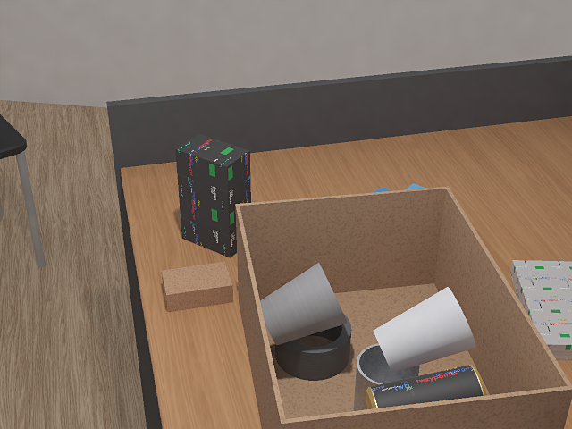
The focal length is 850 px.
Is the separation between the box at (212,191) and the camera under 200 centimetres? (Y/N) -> Y
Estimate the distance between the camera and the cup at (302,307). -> approximately 104.1 centimetres
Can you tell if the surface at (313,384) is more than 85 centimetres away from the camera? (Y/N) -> Y
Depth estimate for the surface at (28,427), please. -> approximately 219.9 centimetres
